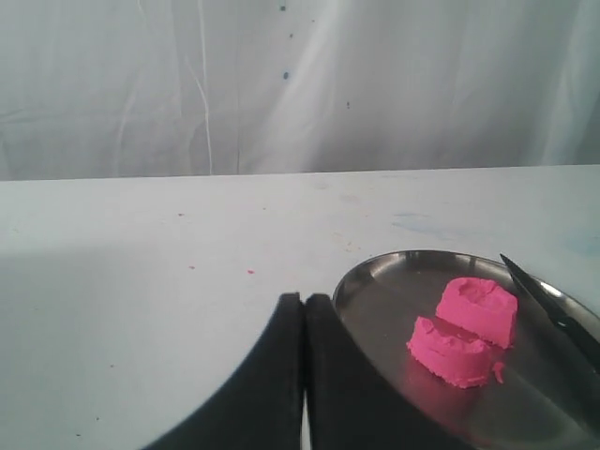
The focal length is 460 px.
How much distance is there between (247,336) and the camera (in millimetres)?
392

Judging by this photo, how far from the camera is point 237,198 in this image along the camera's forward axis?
0.66 meters

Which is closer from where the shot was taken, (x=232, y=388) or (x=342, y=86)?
(x=232, y=388)

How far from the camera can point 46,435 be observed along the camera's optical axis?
11.49 inches

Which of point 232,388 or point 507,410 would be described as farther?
point 507,410

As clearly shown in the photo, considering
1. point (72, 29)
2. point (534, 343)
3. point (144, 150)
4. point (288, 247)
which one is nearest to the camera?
point (534, 343)

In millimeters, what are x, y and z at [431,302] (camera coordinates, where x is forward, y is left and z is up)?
(458, -131, -97)

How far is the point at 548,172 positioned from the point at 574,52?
0.735ft

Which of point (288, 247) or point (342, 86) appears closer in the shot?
point (288, 247)

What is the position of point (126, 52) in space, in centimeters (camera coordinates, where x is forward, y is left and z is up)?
(69.1, 25.7, 22.5)

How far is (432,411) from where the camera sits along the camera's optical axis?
336 millimetres

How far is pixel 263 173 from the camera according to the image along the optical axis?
0.81 m

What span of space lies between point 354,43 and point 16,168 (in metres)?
0.57

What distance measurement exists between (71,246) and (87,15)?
1.154 ft

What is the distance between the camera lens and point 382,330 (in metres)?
0.41

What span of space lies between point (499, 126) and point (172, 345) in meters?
0.74

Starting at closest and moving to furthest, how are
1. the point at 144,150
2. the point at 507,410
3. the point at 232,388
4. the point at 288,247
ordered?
the point at 232,388
the point at 507,410
the point at 288,247
the point at 144,150

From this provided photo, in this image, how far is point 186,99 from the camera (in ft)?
2.42

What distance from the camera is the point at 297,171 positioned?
0.82 m

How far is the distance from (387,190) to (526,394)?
0.40 m

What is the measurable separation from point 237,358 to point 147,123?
0.49 m

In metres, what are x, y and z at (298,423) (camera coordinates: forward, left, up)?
(0.066, 0.000, -0.031)

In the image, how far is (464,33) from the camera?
787 millimetres
